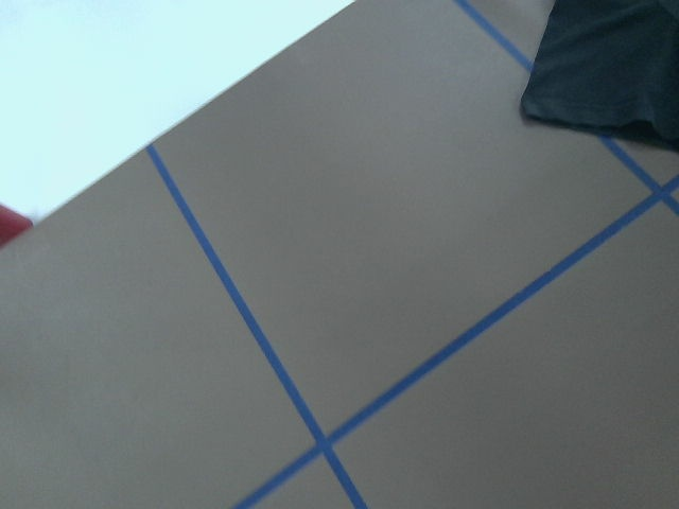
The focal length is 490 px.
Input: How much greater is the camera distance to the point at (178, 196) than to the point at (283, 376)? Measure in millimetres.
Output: Around 80 millimetres.
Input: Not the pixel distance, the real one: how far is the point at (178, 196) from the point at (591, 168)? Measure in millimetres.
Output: Around 448 millimetres.
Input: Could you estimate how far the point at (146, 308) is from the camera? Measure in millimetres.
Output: Around 540 millimetres.
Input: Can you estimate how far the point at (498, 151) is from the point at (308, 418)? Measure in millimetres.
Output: Around 335 millimetres.
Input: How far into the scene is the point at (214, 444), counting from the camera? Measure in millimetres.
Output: Around 491 millimetres.
